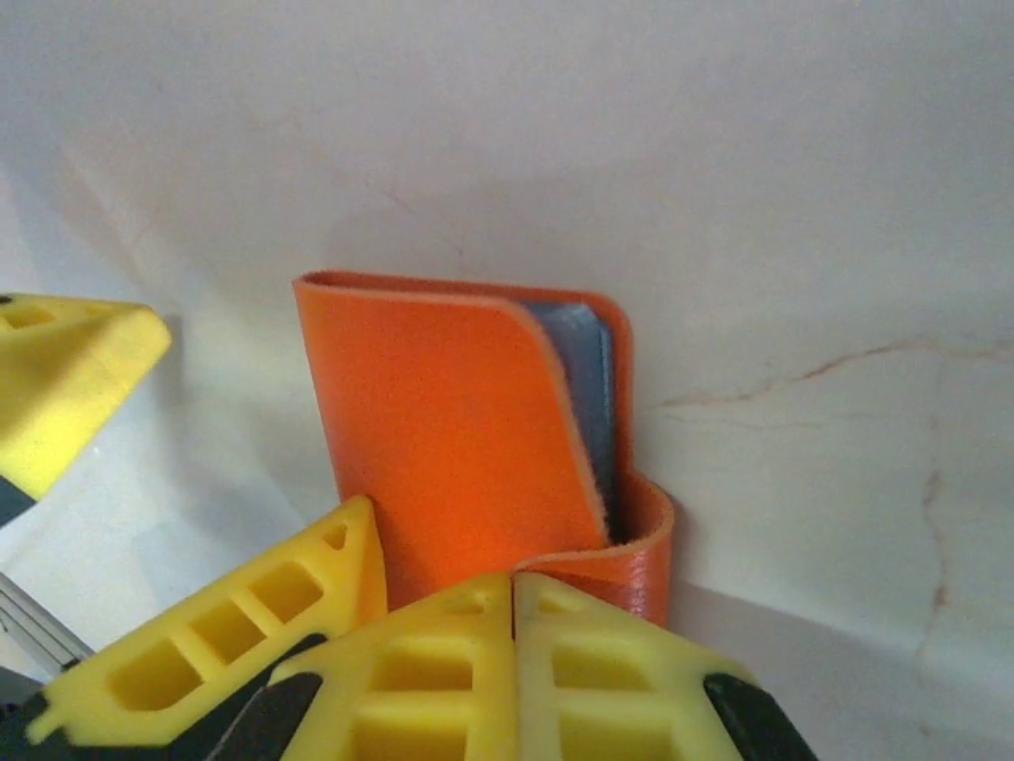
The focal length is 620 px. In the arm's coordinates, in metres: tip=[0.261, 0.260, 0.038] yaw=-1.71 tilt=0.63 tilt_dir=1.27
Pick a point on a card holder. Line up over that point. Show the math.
Card holder: pixel (444, 430)
Going straight down, the gripper lands at: (557, 560)
Gap right in the picture ≈ -0.023 m
Gap up in the picture ≈ 0.018 m
Picture right, in the arm's axes = (cos(yaw), sin(yaw)) = (cos(-1.71), sin(-1.71)) = (-0.139, -0.990)
Picture up, in the arm's axes = (-sin(yaw), cos(yaw)) = (0.990, -0.139)
Move = gap right * picture right + gap up * picture up = -0.023 * (-0.139, -0.990) + 0.018 * (0.990, -0.139) = (0.021, 0.020) m
Target = tip + move = (0.261, 0.260) + (0.021, 0.020) = (0.282, 0.280) m
Length of the move = sqrt(0.021^2 + 0.020^2) = 0.029 m
Lined up before the move (within 0.02 m)? 0.029 >= 0.02, so no
